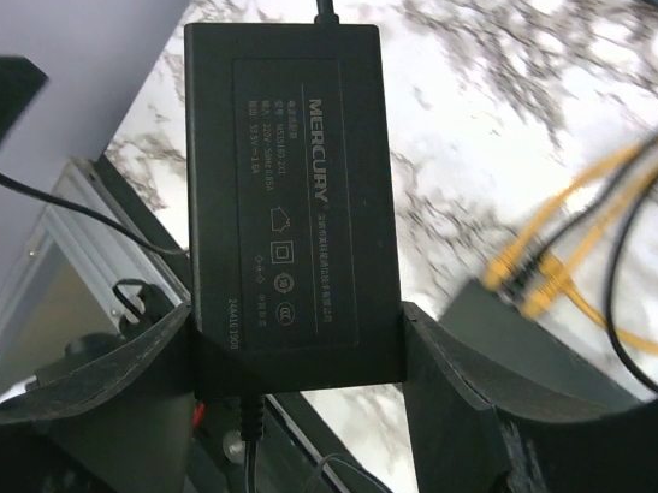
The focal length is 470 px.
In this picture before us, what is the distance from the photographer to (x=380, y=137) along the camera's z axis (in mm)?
129

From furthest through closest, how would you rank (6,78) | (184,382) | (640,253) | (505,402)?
(640,253)
(6,78)
(184,382)
(505,402)

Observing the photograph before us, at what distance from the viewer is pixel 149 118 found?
50.0cm

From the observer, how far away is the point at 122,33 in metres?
0.482

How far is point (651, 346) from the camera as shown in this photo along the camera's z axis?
0.299 m

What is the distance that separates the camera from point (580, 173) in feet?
1.046

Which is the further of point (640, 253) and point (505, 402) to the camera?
point (640, 253)

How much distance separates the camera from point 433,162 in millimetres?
364

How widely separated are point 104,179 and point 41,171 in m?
0.074

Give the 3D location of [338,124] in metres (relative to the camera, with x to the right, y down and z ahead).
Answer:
(0.003, -0.033, 0.127)

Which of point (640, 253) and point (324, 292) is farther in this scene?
point (640, 253)

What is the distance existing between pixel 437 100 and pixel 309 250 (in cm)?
27.9

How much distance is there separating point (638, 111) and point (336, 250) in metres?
0.281

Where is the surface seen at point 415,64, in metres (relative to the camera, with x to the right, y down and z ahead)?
(0.068, -0.143, 0.370)

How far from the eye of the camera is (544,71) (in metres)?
0.329

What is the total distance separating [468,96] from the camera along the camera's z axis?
35.2cm

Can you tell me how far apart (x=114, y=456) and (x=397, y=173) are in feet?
1.081
